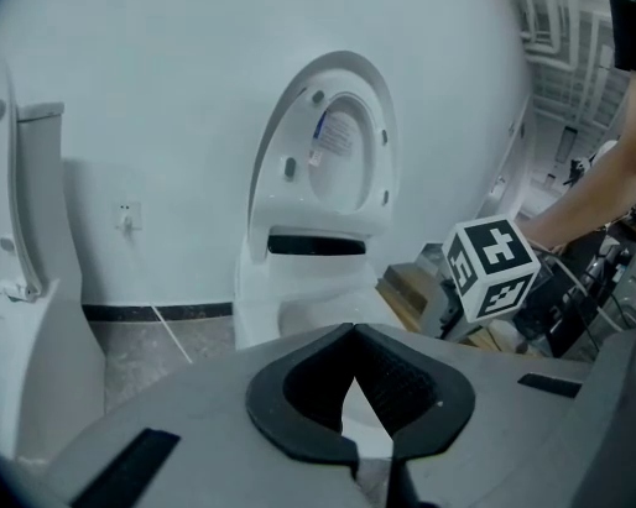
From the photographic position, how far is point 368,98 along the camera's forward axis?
400 mm

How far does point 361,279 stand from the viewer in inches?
22.38

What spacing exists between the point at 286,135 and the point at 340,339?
14.49 inches

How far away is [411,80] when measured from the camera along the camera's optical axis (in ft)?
1.583

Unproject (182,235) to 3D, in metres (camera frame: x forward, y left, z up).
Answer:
(0.516, 0.411, 0.047)

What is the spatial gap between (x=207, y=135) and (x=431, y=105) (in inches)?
34.86

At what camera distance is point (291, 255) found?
1.418 feet

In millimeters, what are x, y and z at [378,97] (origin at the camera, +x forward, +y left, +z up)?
(426, -166, 471)

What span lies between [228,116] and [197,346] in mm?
762

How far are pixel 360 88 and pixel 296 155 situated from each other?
298mm

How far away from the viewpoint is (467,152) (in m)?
0.896

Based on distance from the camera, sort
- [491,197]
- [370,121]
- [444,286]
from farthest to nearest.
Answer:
[491,197] → [370,121] → [444,286]

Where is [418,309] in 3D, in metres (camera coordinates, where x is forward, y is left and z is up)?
(1.042, -0.611, -0.360)

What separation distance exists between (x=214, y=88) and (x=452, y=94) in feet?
3.370

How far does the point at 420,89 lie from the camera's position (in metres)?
0.517

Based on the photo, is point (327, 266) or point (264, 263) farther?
point (327, 266)

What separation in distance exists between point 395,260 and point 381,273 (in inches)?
5.30

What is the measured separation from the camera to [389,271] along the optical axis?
1.230m

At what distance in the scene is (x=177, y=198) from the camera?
45.0 cm

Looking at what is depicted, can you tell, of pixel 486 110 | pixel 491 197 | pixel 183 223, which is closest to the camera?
pixel 183 223

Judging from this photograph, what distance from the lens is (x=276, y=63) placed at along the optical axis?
33.8cm

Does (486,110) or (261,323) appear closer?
(261,323)

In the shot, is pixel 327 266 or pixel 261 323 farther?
pixel 327 266
